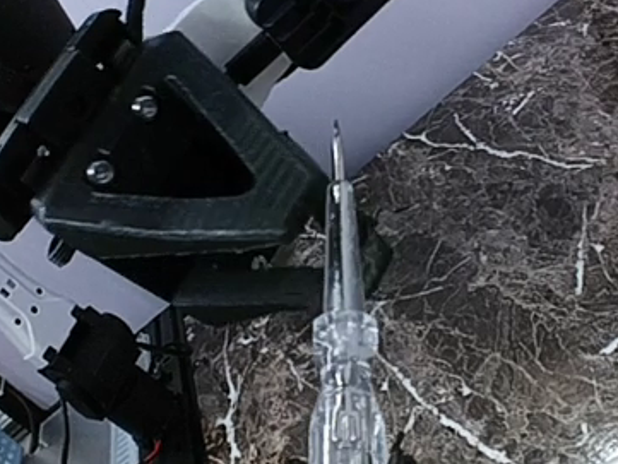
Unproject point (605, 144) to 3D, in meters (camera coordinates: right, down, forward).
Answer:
(0.251, -0.071, 0.450)

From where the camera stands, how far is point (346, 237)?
0.12 metres

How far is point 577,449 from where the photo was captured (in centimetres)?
29.6

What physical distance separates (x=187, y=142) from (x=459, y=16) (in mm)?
646

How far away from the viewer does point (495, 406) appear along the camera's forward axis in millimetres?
357

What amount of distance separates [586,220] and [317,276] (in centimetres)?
32.7

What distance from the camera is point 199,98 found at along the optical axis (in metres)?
0.14

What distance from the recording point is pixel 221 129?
0.412 feet

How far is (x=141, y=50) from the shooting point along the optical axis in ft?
0.51

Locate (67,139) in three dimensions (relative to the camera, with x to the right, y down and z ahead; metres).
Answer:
(-0.068, -0.025, 0.155)

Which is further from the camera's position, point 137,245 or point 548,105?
point 548,105

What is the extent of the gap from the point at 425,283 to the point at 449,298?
0.111ft

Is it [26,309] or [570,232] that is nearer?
[570,232]

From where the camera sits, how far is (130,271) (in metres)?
0.17

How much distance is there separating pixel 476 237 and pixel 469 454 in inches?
7.87

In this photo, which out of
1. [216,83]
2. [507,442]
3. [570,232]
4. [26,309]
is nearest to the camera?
[216,83]

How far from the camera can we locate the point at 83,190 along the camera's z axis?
0.14 metres

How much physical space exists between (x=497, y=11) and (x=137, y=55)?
685 millimetres

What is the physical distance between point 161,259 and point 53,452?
24.79 inches

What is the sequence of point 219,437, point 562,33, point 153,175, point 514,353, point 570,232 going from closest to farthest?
point 153,175 → point 514,353 → point 570,232 → point 219,437 → point 562,33

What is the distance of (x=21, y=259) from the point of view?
680 millimetres

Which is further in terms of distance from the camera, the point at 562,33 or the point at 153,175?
the point at 562,33

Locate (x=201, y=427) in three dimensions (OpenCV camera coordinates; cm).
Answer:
(-10.4, 18.8, 53.8)
